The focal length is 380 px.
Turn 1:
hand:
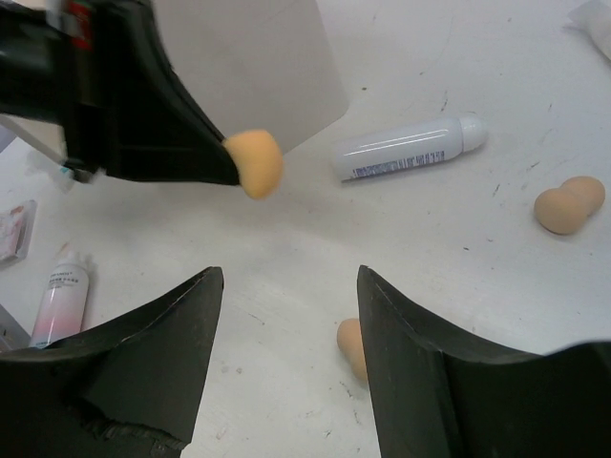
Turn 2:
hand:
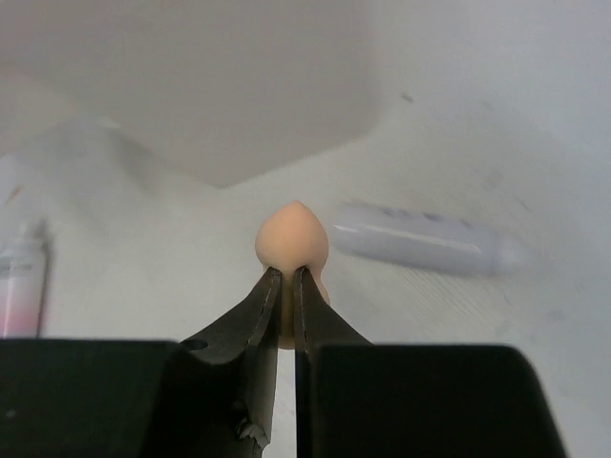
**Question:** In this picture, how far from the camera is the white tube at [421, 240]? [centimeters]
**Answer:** 36.1cm.

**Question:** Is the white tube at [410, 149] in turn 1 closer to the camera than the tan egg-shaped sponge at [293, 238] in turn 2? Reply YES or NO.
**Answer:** NO.

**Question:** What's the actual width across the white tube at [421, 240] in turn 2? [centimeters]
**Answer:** 5.4cm.

